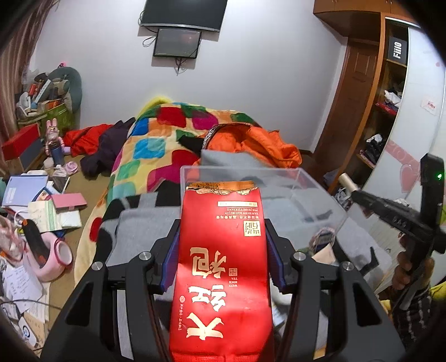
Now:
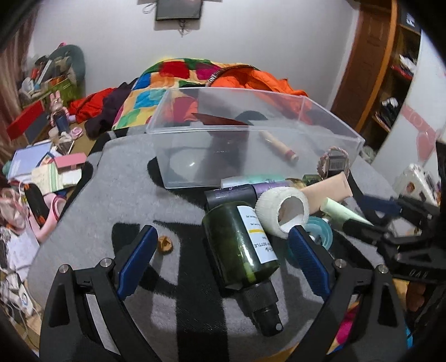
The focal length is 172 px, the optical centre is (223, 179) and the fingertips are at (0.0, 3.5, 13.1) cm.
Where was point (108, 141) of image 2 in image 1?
[123, 210]
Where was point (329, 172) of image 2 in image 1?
[318, 245]
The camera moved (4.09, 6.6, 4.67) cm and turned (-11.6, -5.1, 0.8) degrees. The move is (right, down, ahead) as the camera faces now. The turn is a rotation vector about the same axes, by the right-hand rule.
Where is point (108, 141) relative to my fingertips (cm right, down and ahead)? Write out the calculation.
Match in image 1: (123, 210)
Lens distortion: too large to triangulate
Estimated depth ≈ 23.8 cm
Right of the camera ≈ -19.3 cm
Down from the camera ≈ -6.5 cm
From the fingertips = (right, down, depth) - fingertips = (-19.3, -6.5, 23.8) - (0.0, 3.5, 13.1) = (-19.3, -10.0, 10.7) cm
Would the fingertips close on that exact spot? no
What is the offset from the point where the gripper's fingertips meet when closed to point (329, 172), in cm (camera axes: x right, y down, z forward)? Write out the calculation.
Match in image 1: (318, 245)
Lens distortion: too large to triangulate
Estimated depth ≈ 18.6 cm
Right of the camera ≈ 13.4 cm
Down from the camera ≈ -0.9 cm
From the fingertips = (right, down, depth) - fingertips = (13.4, -0.9, 18.6) - (0.0, 3.5, 13.1) = (13.4, -4.4, 5.5) cm
Would the fingertips close on that exact spot? no
